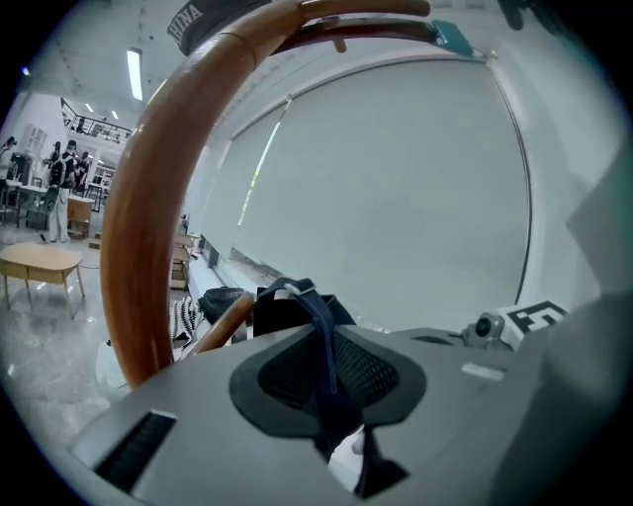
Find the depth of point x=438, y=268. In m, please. 0.40m.
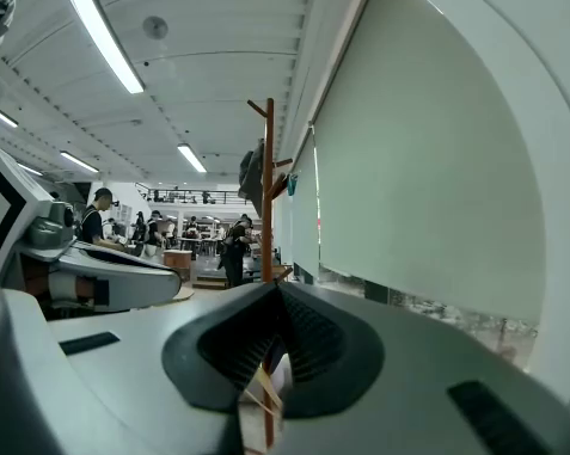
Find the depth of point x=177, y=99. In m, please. 1.71m.
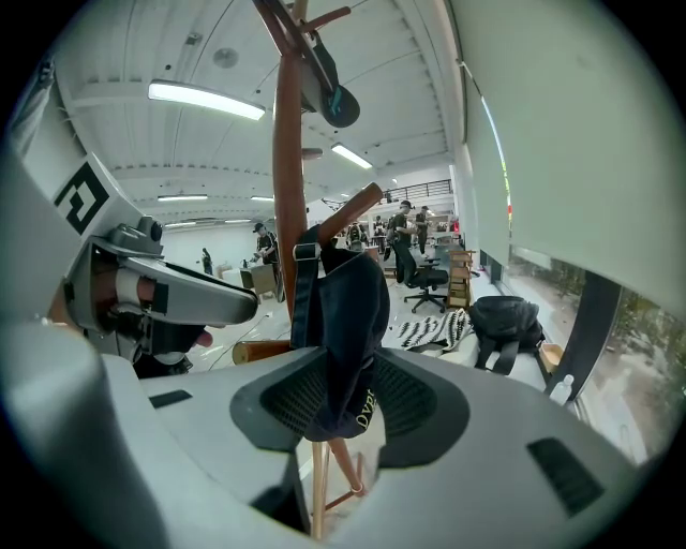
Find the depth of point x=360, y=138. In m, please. 2.39m.
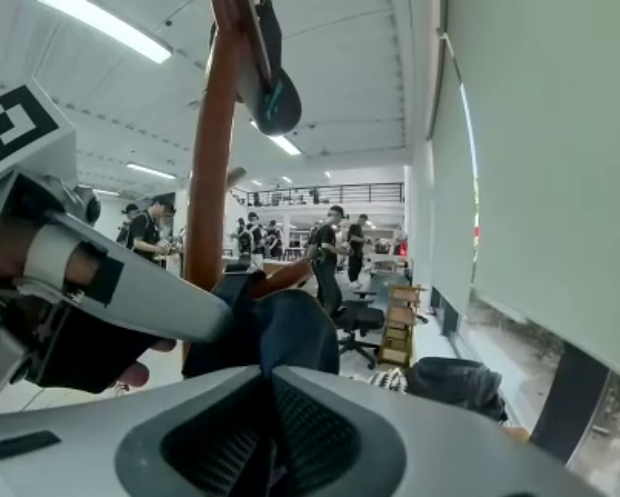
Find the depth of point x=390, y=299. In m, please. 2.40m.
